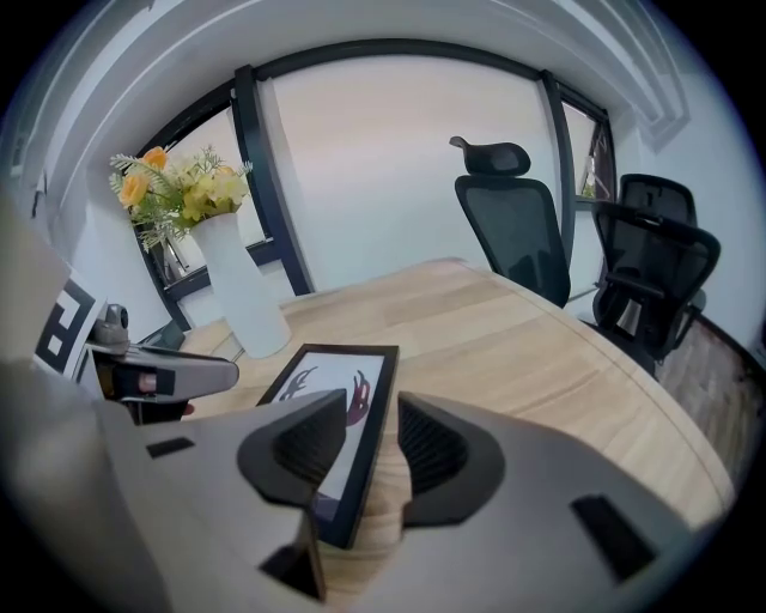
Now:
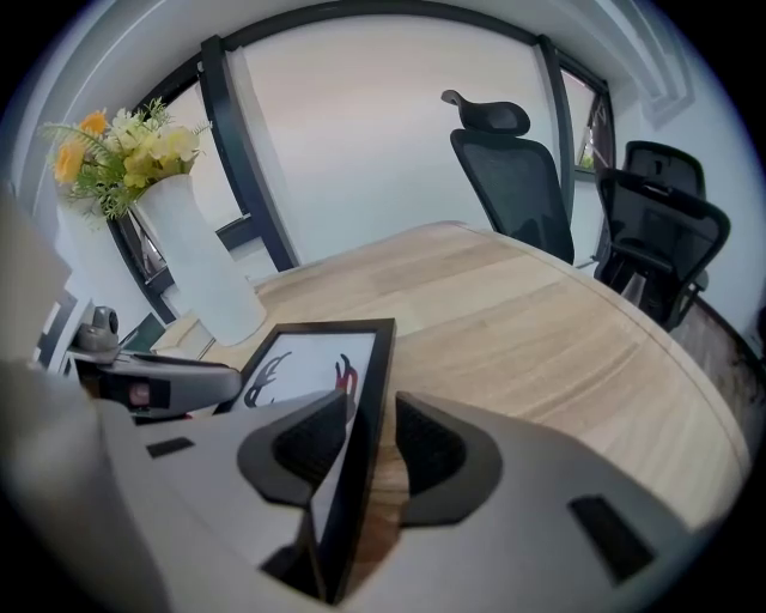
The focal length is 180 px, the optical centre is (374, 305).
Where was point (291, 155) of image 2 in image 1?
[313, 186]
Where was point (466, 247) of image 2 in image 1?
[463, 285]
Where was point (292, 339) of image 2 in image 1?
[317, 356]
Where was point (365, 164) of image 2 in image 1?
[379, 199]
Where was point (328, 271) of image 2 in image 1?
[344, 299]
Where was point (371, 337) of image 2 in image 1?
[380, 358]
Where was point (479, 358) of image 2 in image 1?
[460, 378]
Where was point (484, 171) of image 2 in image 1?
[483, 214]
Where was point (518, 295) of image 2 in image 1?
[499, 330]
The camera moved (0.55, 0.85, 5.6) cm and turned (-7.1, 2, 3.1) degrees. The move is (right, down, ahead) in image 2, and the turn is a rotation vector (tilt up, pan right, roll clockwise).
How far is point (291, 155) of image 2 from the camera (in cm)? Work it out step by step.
In image 1: (313, 186)
Lens distortion: too large to triangulate
Depth by eye: about 54.6 cm
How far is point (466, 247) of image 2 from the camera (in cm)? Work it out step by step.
In image 1: (463, 285)
Lens distortion: too large to triangulate
Depth by eye: about 28.8 cm
